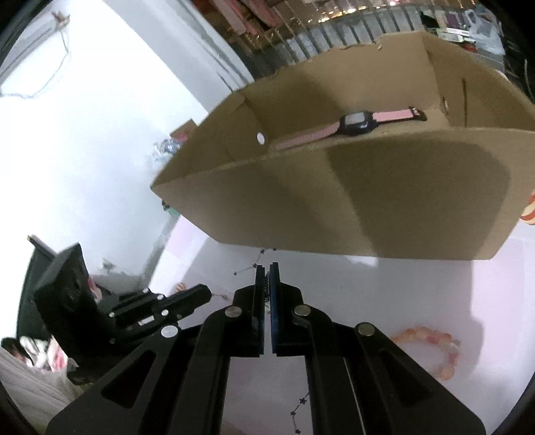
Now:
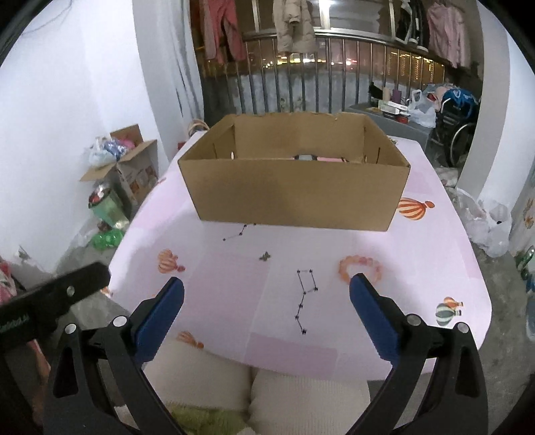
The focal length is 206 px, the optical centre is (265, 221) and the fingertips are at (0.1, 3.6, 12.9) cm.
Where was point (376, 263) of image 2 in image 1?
[453, 347]
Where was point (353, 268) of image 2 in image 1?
[413, 353]
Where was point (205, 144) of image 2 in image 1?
[204, 140]
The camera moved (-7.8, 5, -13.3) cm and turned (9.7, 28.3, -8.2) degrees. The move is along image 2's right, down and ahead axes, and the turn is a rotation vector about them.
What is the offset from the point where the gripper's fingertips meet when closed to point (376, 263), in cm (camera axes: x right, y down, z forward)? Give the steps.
In image 1: (453, 347)
Lens distortion: too large to triangulate
Estimated depth ≈ 23.3 cm
Right of the camera ≈ 14.3 cm
Down from the camera ≈ 5.4 cm
Offset = (right, down, depth) - fingertips = (14.3, 5.4, 23.3) - (0.1, 3.6, 12.9) = (14.2, 1.8, 10.4) cm
Between the fingers? no
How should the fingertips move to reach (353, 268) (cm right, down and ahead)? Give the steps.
In image 1: (413, 353)
Lens distortion: too large to triangulate
Estimated depth ≈ 23.3 cm
Right of the camera ≈ 10.9 cm
Down from the camera ≈ 5.8 cm
Offset = (right, down, depth) - fingertips = (10.9, 5.8, 23.3) - (0.1, 3.6, 12.9) = (10.8, 2.2, 10.4) cm
Between the fingers? no
